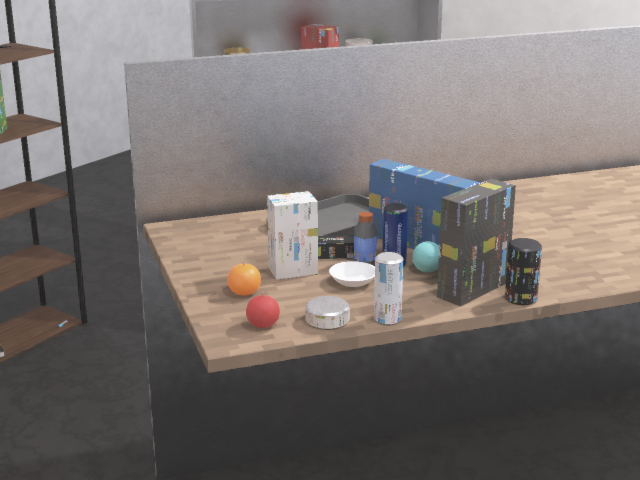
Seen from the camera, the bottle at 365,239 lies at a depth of 2.20 meters.
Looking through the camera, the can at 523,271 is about 2.02 meters away.
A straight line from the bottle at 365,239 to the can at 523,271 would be 0.36 meters long.
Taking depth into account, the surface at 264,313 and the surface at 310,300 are 0.11 meters apart.
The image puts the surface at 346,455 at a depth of 2.88 meters.
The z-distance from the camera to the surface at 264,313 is 1.93 meters.
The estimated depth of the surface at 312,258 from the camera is 2.17 meters.
